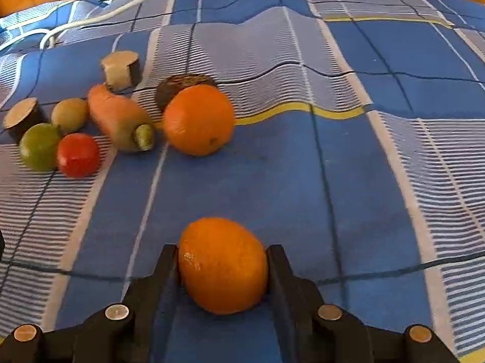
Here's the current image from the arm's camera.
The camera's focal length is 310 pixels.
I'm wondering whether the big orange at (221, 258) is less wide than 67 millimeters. yes
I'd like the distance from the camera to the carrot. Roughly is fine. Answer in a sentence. Looking through the camera, the carrot is about 179 millimeters away.
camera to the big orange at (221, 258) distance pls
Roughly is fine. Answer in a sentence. From the viewpoint of this photo, the big orange at (221, 258) is 103 millimeters away.
